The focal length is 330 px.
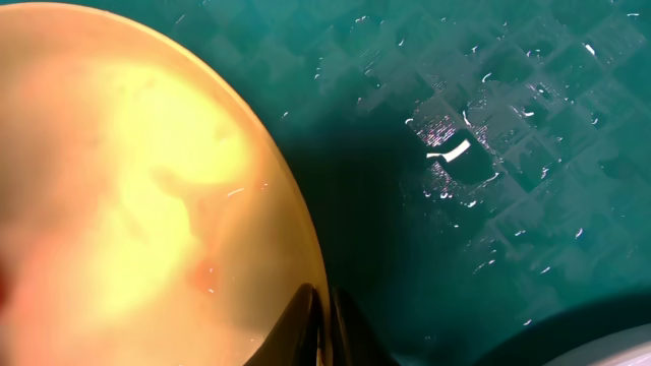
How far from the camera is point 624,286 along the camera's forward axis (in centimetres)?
9.1

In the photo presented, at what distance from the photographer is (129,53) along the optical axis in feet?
0.353

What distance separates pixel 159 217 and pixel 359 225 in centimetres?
6.5

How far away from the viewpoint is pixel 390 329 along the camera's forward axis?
3.98 inches

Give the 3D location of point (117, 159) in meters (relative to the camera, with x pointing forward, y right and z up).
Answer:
(0.109, -0.068, 0.008)

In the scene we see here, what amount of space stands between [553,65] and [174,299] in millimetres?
136

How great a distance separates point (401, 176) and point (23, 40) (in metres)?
0.135

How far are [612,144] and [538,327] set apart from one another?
0.184 ft

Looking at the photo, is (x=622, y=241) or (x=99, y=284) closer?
(x=622, y=241)

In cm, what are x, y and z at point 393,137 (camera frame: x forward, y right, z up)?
(10.0, 2.1, 1.3)

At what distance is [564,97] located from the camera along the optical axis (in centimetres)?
9.3

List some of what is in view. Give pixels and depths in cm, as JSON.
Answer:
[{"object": "wet tray floor", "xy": [488, 203], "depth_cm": 9.6}, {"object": "plate", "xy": [133, 203], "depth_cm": 10.8}]

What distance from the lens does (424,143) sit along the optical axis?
0.099 meters

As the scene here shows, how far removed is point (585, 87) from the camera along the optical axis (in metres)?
0.092

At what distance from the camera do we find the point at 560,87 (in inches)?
3.66

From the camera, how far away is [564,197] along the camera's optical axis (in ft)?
0.306
